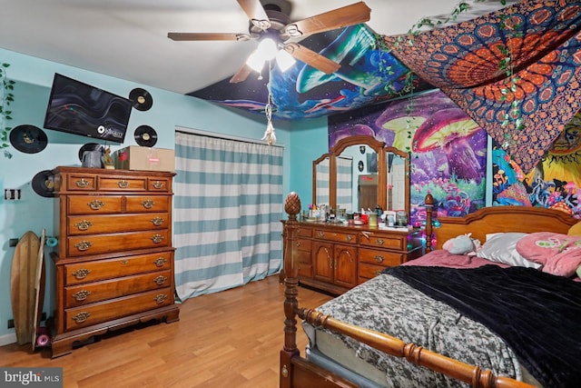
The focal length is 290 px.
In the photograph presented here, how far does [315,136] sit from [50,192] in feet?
10.7

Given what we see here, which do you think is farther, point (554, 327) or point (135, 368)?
point (135, 368)

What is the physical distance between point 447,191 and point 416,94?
117 cm

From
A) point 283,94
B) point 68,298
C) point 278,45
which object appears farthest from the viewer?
point 283,94

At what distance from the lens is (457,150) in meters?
3.12

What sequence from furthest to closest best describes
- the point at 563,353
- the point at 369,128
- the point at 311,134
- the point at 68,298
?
the point at 311,134 → the point at 369,128 → the point at 68,298 → the point at 563,353

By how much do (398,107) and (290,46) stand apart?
2173mm

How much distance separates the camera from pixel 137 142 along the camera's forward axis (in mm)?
3221

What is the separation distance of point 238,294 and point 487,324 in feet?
9.75

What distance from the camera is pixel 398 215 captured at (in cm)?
348

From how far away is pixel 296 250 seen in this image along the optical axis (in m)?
1.63

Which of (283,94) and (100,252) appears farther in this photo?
(283,94)

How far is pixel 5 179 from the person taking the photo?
8.18 feet

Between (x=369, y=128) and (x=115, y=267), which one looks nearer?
(x=115, y=267)

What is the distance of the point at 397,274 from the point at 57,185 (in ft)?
9.28

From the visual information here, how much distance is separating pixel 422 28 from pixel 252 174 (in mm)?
2927

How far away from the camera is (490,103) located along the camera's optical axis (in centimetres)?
218

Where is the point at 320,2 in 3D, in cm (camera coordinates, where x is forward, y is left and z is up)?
(172, -18, 112)

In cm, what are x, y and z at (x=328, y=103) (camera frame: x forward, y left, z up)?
(349, -45, 108)

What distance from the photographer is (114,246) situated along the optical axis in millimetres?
2607

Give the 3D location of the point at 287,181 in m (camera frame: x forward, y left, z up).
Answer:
(4.87, 0.05, 0.21)

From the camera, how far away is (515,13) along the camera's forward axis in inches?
60.1

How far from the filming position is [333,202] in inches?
167
